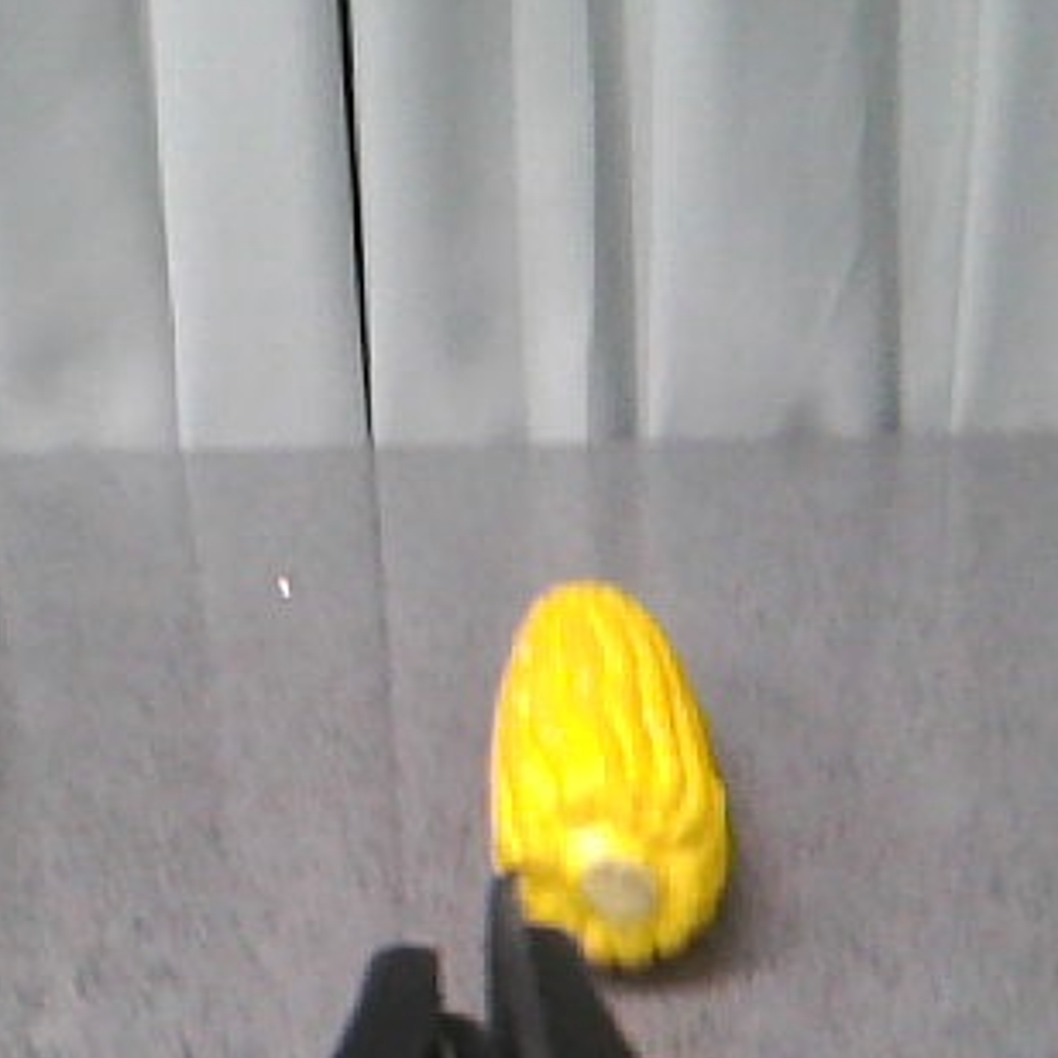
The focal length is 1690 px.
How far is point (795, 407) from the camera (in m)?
0.776
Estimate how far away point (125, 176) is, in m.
0.765
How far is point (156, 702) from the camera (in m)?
0.514
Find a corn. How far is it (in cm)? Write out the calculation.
Pixel: (606, 791)
Opposite edges: (492, 774), (716, 774)
Size in pixels = 716 - 492 = 224 px
Actual size: about 4.8 cm
Depth = focal length * actual size / size in pixels = 1690 * 4.8 / 224 = 36.2 cm
